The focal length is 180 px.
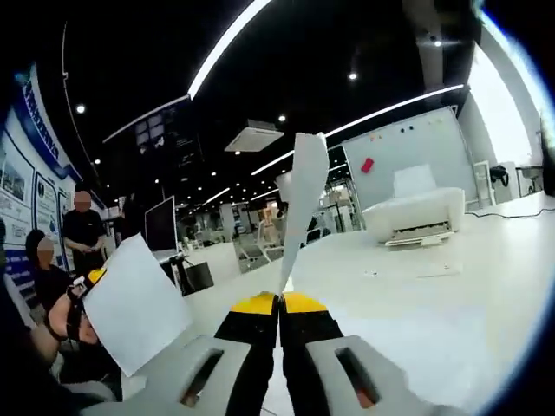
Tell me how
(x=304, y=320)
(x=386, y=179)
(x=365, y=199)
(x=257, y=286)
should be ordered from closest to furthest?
(x=304, y=320) < (x=257, y=286) < (x=386, y=179) < (x=365, y=199)

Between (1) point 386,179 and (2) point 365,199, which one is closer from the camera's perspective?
(1) point 386,179

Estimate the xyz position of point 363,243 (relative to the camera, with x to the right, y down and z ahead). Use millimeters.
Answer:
(376, 146, 732)

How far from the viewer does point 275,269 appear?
70.2 centimetres

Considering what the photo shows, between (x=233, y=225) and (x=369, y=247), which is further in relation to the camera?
(x=233, y=225)

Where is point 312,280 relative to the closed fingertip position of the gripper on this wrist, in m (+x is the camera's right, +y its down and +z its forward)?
(0.089, 0.151, 0.373)

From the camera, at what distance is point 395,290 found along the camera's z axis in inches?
11.49

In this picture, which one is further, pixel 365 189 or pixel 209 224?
pixel 209 224

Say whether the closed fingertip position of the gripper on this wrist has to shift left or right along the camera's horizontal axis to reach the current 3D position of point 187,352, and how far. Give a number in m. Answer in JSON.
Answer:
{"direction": "left", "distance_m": 0.045}

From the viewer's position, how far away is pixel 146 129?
2.121 feet

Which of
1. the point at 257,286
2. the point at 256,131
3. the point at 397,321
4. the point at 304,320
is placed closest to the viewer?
the point at 304,320

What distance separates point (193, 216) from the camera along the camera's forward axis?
477.8cm

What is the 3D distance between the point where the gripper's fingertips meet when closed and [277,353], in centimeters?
19.0

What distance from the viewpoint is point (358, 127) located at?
416.9 centimetres

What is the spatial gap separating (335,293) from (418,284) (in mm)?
196

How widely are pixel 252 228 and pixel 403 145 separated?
4.42 meters

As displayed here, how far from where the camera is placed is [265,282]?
576 mm

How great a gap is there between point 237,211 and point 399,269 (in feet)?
15.51

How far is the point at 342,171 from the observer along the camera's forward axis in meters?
4.98

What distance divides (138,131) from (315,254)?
104.5 cm

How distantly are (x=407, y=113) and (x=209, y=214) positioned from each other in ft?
19.82

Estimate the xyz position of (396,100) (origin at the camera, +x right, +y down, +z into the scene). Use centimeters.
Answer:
(258.1, -238.2, 281.5)

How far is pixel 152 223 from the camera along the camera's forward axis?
0.77 meters

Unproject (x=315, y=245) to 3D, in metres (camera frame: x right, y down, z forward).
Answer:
(0.197, 0.192, 0.953)

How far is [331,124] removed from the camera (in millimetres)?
4000

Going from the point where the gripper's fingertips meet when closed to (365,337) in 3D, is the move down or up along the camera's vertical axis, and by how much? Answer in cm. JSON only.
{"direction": "down", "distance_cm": 13.6}

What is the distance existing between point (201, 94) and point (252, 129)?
3.755 feet
